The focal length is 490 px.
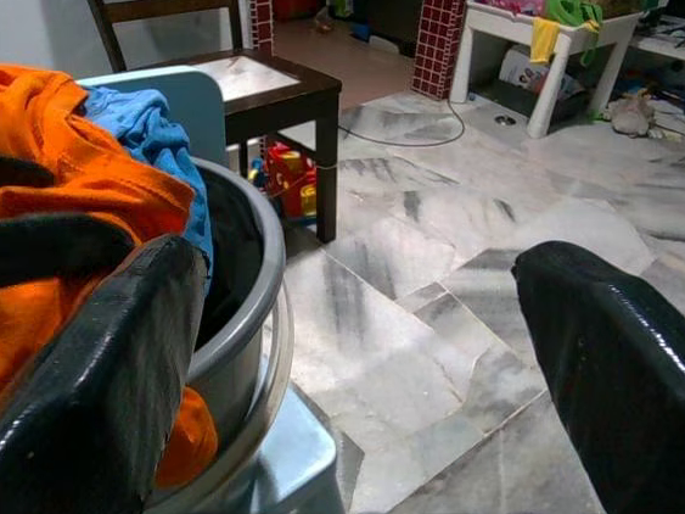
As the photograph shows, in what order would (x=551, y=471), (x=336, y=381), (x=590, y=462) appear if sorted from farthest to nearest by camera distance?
(x=336, y=381)
(x=551, y=471)
(x=590, y=462)

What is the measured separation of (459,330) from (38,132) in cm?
94.2

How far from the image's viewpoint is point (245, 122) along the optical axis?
98.2cm

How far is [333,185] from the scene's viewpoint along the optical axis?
1.217 metres

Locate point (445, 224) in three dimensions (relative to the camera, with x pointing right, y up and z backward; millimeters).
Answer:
(290, 91, -1389)

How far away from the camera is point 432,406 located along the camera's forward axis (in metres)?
0.949

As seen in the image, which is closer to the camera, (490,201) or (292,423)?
(292,423)

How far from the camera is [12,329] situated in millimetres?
194

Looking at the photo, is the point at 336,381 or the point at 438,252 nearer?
the point at 336,381

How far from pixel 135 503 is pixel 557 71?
1.914 meters

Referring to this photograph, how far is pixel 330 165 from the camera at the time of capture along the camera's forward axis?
3.879 ft

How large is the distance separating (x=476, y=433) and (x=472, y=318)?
0.928 ft

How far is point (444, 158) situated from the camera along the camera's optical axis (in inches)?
65.80

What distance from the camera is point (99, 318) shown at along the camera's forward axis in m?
0.065

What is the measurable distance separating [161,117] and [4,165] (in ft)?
0.621

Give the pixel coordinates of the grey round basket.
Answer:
[256, 284]

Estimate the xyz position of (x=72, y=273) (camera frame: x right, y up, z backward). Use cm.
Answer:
(-11.2, -0.7, -20.0)

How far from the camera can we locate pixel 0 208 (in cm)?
22.1
